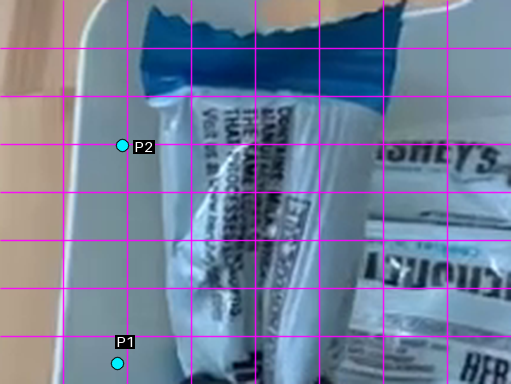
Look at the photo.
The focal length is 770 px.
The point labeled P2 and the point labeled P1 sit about 0.06 metres from each other.
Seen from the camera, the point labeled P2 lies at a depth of 0.19 metres.
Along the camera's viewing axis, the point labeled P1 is 0.17 metres out.
